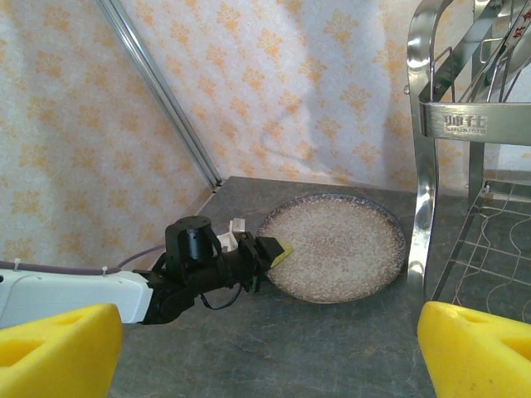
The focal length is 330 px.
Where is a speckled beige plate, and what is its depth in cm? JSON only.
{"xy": [347, 240], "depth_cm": 60.1}
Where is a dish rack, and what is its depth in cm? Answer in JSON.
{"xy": [485, 277], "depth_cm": 45.0}
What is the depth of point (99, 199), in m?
0.746
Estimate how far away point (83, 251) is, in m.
0.729
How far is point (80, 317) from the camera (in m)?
0.080
